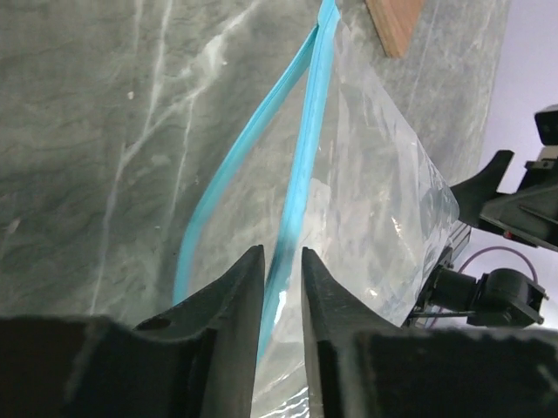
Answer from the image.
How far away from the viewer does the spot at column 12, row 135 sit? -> 12.3 cm
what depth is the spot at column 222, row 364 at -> 6.4 cm
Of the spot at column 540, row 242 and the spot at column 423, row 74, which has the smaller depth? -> the spot at column 540, row 242
